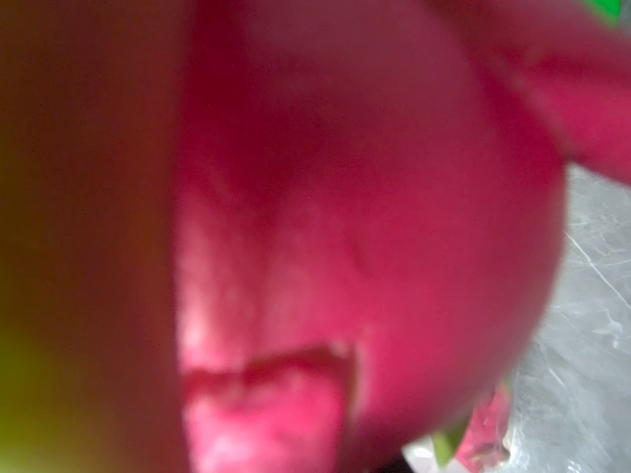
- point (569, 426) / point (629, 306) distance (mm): 138
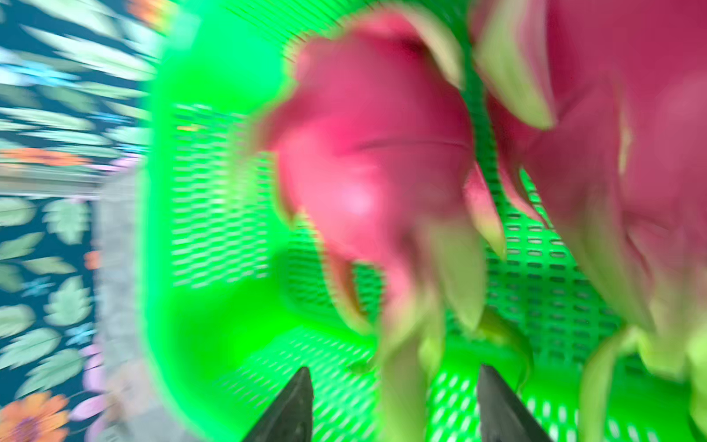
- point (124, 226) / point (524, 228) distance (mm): 591
